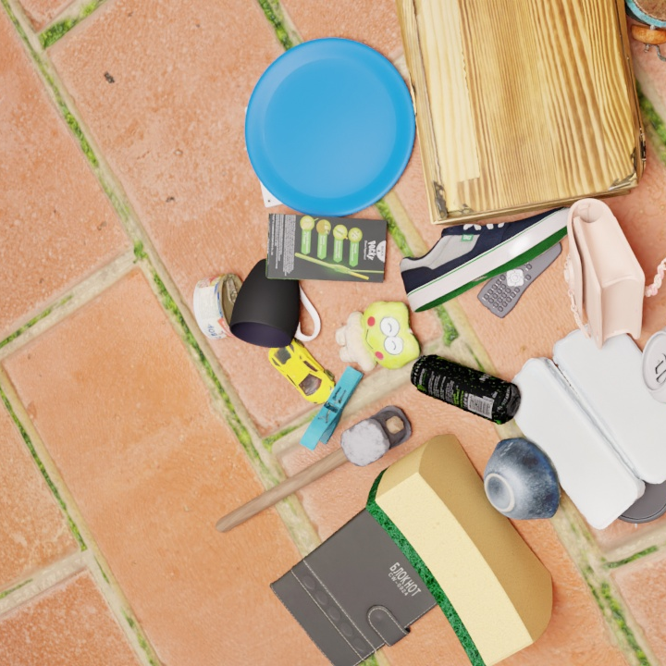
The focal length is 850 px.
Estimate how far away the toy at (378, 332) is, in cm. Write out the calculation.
Opposite edges: (335, 340), (418, 340)
Actual size parallel to the image plane ~ 10.6 cm
Size in the image = 418 - 335 = 83 px
Distance from the camera = focal length * actual size / size in the image = 850 * 10.6 / 83 = 108.6 cm
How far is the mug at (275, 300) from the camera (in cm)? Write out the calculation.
Opposite edges: (228, 323), (320, 323)
Actual size parallel to the image plane ~ 12.0 cm
Size in the image = 320 - 228 = 92 px
Distance from the camera = focal length * actual size / size in the image = 850 * 12.0 / 92 = 110.9 cm
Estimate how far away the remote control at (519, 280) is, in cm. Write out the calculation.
Opposite edges: (490, 311), (558, 242)
Actual size parallel to the image plane ~ 12.0 cm
Size in the image = sqrt((558 - 490)**2 + (311 - 242)**2) = 97 px
Distance from the camera = focal length * actual size / size in the image = 850 * 12.0 / 97 = 105.2 cm
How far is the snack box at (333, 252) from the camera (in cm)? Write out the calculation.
Opposite edges: (267, 245), (386, 252)
Actual size parallel to the image plane ~ 15.1 cm
Size in the image = sqrt((386 - 267)**2 + (252 - 245)**2) = 119 px
Distance from the camera = focal length * actual size / size in the image = 850 * 15.1 / 119 = 107.9 cm
